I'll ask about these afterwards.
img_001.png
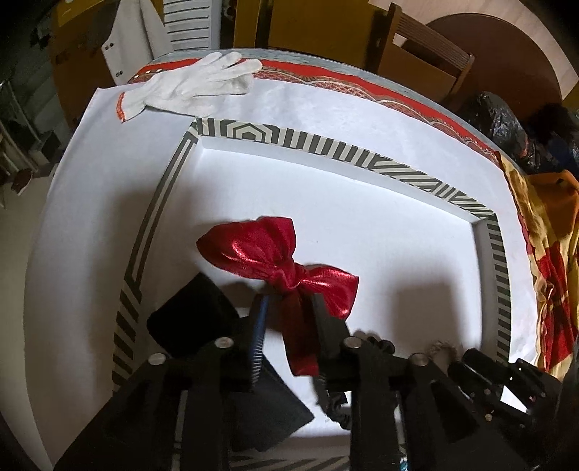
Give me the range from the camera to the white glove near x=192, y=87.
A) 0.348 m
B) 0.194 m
B)

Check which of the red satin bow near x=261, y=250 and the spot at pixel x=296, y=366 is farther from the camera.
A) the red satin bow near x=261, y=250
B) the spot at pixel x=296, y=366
A)

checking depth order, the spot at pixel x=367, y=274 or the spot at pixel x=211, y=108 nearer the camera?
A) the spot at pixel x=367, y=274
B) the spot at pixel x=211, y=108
A)

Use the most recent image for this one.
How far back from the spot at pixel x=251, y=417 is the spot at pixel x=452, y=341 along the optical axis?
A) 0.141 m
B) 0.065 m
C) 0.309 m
B)

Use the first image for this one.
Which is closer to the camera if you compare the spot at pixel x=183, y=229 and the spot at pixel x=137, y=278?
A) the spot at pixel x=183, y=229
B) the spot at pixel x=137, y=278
B)

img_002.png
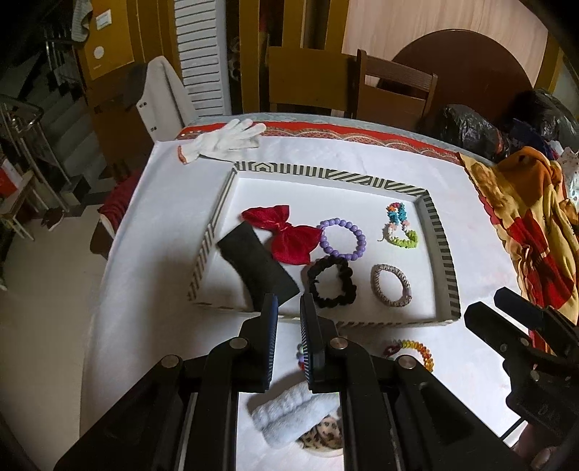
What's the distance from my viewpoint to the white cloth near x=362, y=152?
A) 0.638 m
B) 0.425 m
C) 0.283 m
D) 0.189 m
B)

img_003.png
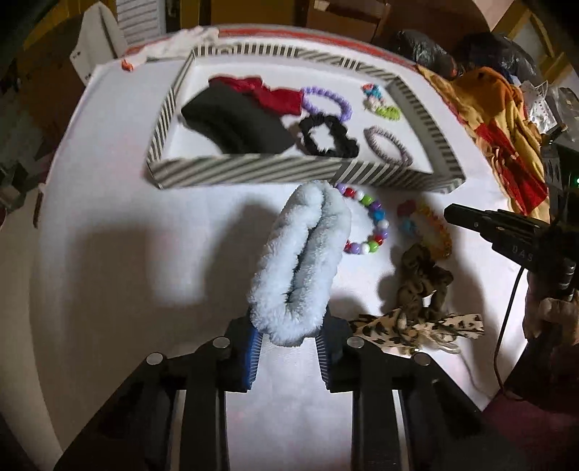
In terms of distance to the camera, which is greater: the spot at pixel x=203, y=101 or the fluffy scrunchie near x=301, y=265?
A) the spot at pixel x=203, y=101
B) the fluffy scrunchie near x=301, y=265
A)

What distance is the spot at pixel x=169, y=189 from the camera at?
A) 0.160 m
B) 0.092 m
A)

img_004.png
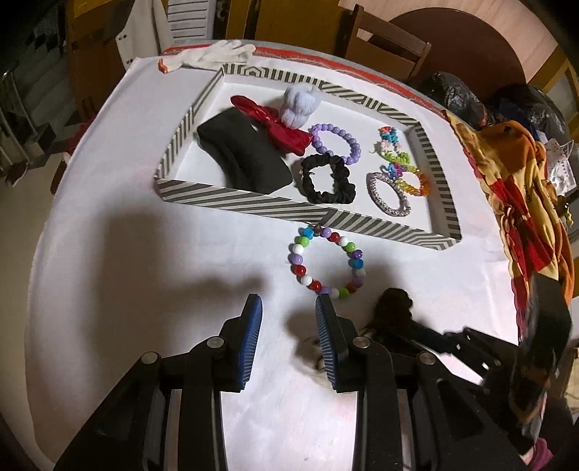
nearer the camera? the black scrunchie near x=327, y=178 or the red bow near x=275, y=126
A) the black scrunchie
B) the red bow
B)

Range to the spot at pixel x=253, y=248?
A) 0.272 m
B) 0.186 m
B)

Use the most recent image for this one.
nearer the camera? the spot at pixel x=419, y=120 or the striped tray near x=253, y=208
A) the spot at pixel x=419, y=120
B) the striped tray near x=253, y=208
B)

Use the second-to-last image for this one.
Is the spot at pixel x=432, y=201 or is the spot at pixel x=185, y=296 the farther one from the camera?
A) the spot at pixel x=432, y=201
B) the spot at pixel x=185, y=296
A)

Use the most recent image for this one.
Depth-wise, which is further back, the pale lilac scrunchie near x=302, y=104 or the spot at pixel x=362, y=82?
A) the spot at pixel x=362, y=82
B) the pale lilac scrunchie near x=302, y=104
A)

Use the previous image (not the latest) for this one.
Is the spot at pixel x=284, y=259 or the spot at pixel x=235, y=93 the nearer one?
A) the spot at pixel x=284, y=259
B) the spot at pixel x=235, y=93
A)

